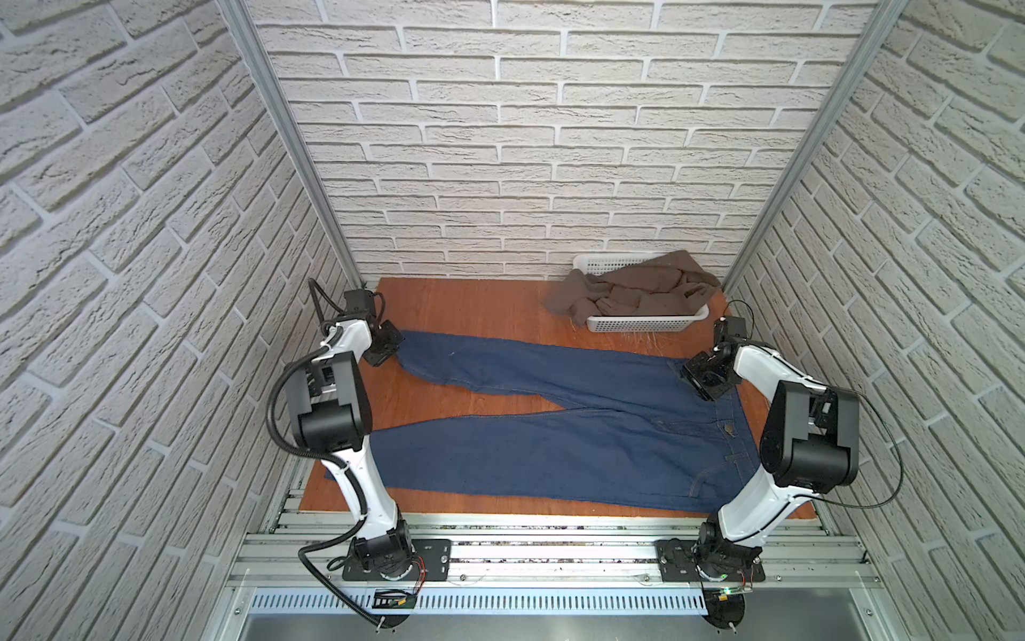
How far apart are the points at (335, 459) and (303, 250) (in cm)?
62.9
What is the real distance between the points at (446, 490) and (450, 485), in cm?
1.4
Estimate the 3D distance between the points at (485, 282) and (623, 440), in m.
0.654
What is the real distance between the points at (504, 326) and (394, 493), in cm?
51.8
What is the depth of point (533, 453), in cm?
89.1
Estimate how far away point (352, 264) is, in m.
1.190
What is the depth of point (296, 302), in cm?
93.5
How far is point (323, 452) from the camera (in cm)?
54.7
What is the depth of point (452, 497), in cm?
83.7
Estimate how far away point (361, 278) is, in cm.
125.6
